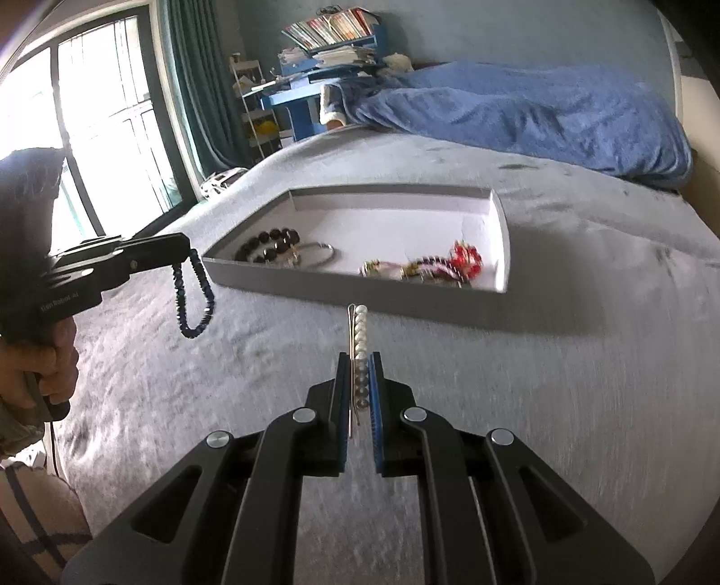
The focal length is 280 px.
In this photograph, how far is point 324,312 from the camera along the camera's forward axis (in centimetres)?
22.4

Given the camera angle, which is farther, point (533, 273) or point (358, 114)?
point (358, 114)

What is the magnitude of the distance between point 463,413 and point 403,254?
16.7cm

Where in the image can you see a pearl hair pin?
[360,333]

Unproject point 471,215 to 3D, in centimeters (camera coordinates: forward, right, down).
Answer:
(30.7, 14.0, -9.7)

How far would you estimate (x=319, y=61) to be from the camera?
101.0cm

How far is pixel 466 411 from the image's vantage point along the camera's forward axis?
0.465 feet

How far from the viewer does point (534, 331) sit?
17.3 cm

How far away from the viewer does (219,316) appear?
24.2 centimetres

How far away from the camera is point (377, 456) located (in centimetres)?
6.8

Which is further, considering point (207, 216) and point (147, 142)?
point (147, 142)

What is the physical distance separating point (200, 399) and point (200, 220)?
401 mm

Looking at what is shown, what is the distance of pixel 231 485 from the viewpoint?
0.183ft

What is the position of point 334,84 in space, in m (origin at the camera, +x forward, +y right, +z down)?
(0.860, -0.089, -0.833)

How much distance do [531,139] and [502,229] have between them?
70.0cm

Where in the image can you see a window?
(89, 134)

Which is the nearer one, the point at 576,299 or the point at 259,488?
the point at 259,488

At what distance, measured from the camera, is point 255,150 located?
1.911 m

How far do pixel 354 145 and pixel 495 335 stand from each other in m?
0.764
